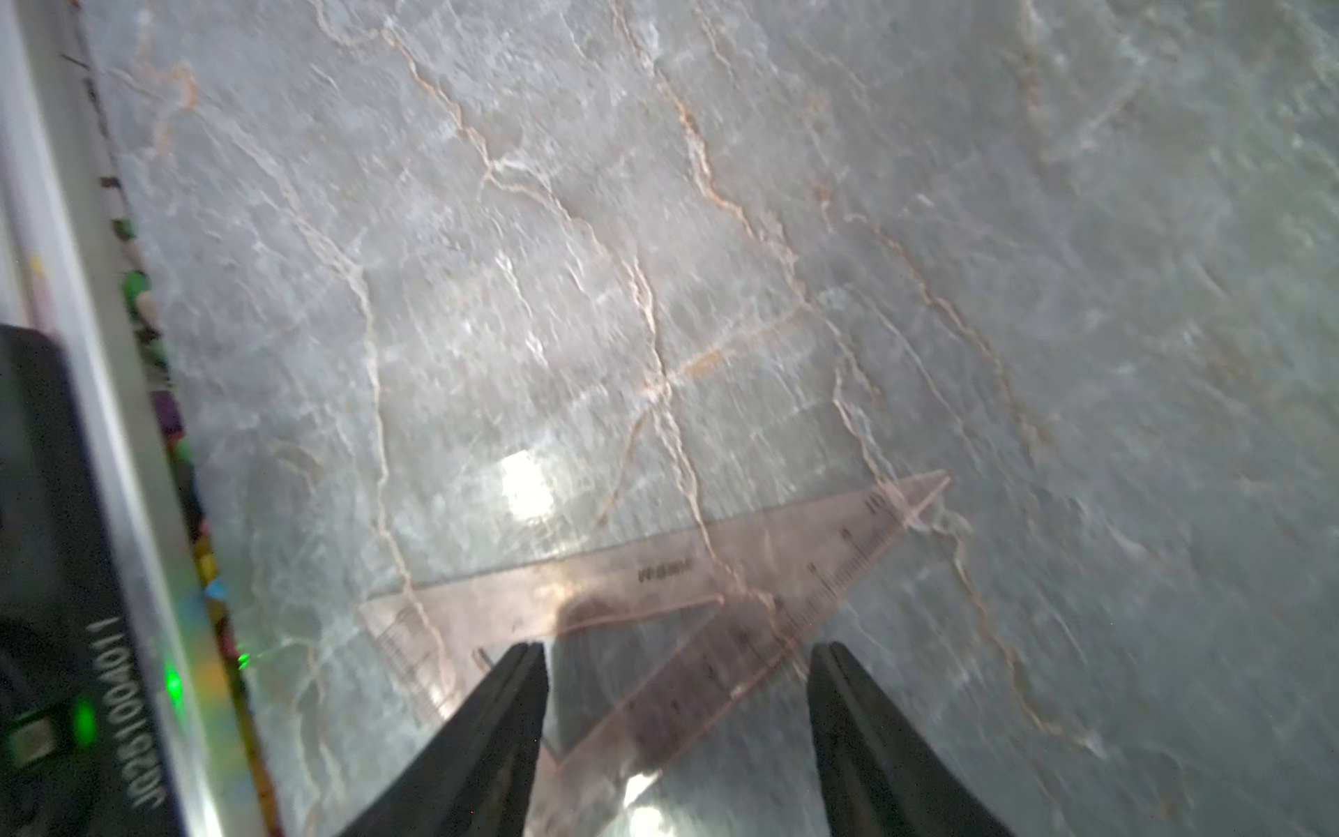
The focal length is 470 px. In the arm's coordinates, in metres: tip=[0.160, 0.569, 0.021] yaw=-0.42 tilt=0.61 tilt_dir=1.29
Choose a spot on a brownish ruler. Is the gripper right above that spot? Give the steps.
Brownish ruler: pixel (778, 562)
Spot straight below the gripper: (676, 665)
Offset right in the picture ≈ 0.021 m
Offset up in the picture ≈ 0.021 m
Picture right, in the arm's axes = (cos(yaw), sin(yaw)) = (cos(-0.42), sin(-0.42)) = (0.913, -0.408)
Picture up, in the arm's axes = (-sin(yaw), cos(yaw)) = (0.408, 0.913)
Move = offset right × picture right + offset up × picture up = 0.021 × (0.913, -0.408) + 0.021 × (0.408, 0.913) = (0.028, 0.011) m
Target = tip + move = (0.160, 0.569) + (0.028, 0.011) = (0.188, 0.580) m
Length of the move = √(0.028² + 0.011²) = 0.030 m
Lined up (within 0.02 m)? 0.030 ≥ 0.02, so no
